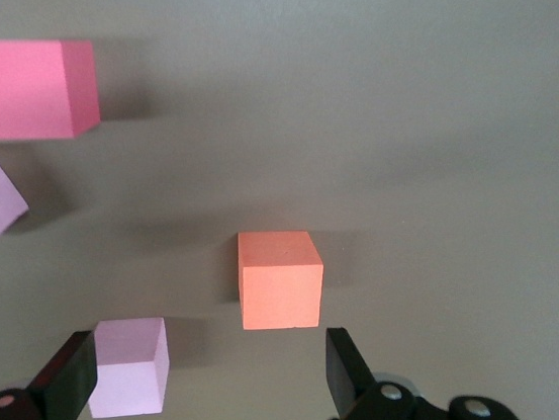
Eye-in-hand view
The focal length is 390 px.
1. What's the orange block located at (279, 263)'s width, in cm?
6.4 centimeters
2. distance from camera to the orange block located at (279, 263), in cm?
30.3 centimeters
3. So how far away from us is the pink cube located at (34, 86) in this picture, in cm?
24.1 centimeters
